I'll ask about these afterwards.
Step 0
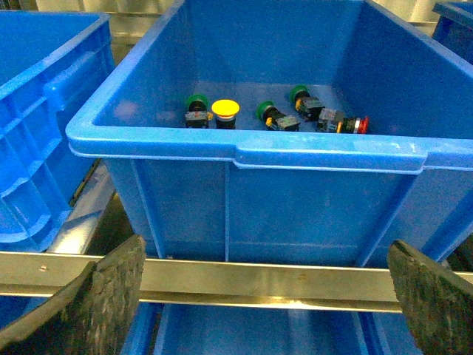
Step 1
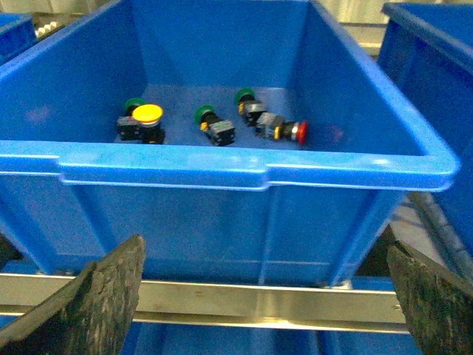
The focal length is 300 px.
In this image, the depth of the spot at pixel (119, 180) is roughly 0.163 metres.
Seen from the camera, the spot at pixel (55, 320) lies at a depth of 0.062 metres.
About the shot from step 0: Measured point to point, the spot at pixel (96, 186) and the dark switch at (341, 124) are 0.372 metres apart.
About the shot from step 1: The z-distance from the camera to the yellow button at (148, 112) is 0.419 metres.
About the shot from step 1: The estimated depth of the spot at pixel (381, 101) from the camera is 0.232 metres.
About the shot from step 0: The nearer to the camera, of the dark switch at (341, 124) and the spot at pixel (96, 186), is the spot at pixel (96, 186).
